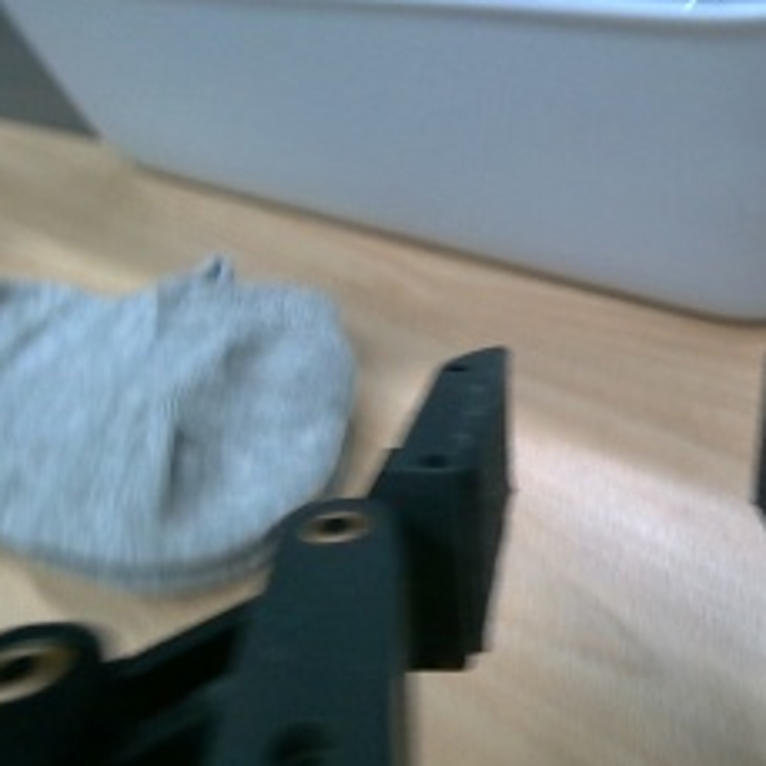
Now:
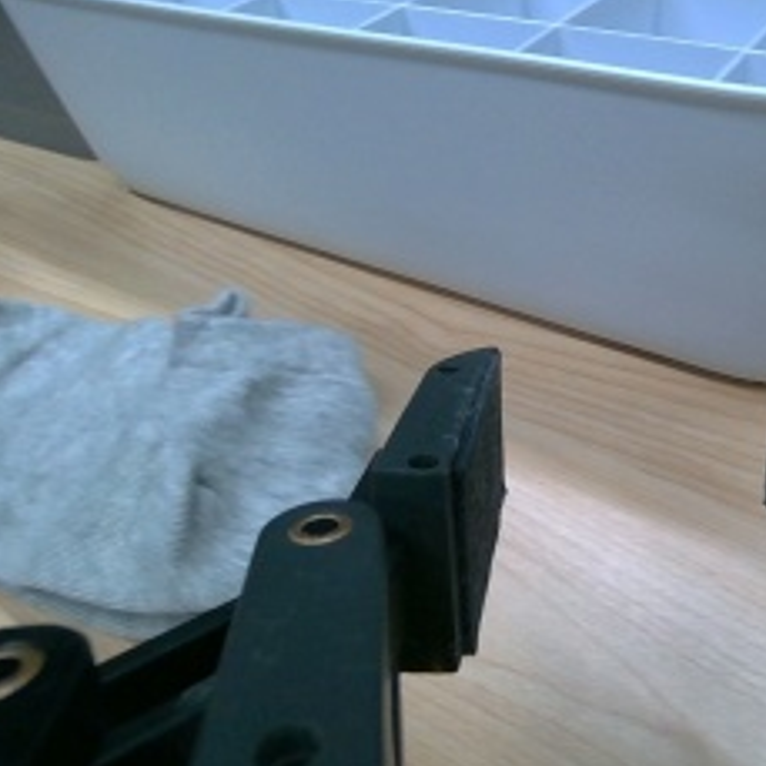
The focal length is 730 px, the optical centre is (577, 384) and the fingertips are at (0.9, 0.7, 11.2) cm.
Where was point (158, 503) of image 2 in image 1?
[143, 462]
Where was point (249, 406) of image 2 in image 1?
[229, 366]
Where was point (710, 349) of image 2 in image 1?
[694, 289]
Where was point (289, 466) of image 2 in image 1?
[269, 422]
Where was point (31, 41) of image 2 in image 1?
[27, 26]
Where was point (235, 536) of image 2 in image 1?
[219, 490]
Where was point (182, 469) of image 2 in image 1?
[164, 429]
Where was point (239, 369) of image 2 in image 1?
[220, 331]
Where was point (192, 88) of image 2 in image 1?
[175, 58]
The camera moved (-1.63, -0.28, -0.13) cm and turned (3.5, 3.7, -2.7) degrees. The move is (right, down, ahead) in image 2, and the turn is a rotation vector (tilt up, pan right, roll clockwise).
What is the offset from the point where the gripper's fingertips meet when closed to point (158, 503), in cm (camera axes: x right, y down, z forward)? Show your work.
In image 1: (143, 462)
Lens distortion: small
With the camera's turn undone = (143, 462) rotated by (-3.5, -3.7, 2.7) degrees = (68, 489)
Shift in x = 68 - 158 = -90 px
Pixels from centre = 68 - 577 = -509 px
Depth = (focal length · move right - pixels from centre · move ahead) / shift = (730 · (-1.63) - (-509) · (-0.13)) / (-90) = (-1189.9 - 66.17) / (-90) = -1256.07 / (-90) = 14.0 cm
Right of the camera = (x - centre x) · depth / focal length = (158 - 577) · 14.0 / 730 = -8.0 cm
Down from the camera = (y - centre y) · depth / focal length = (503 - 384) · 14.0 / 730 = 2.3 cm
From the fingertips = (right, down, depth) - fingertips = (-8.0, 2.3, 14.0) - (0.9, 0.7, 11.2) = (-8.9, 1.6, 2.8) cm
Would closing now pinch that exact spot? no
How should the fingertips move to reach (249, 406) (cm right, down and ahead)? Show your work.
In image 1: (229, 366)
Lens distortion: small
With the camera's turn undone = (229, 366) rotated by (-3.5, -3.7, 2.7) degrees = (170, 393)
Shift in x = 170 - 249 = -79 px
Pixels from centre = 170 - 577 = -407 px
Depth = (focal length · move right - pixels from centre · move ahead) / shift = (730 · (-1.63) - (-407) · (-0.13)) / (-79) = (-1189.9 - 52.91) / (-79) = -1242.81 / (-79) = 15.7 cm
Right of the camera = (x - centre x) · depth / focal length = (249 - 577) · 15.7 / 730 = -7.1 cm
Down from the camera = (y - centre y) · depth / focal length = (406 - 384) · 15.7 / 730 = 0.5 cm
From the fingertips = (right, down, depth) - fingertips = (-7.1, 0.5, 15.7) - (0.9, 0.7, 11.2) = (-8.0, -0.2, 4.5) cm
Would closing now pinch that exact spot? no
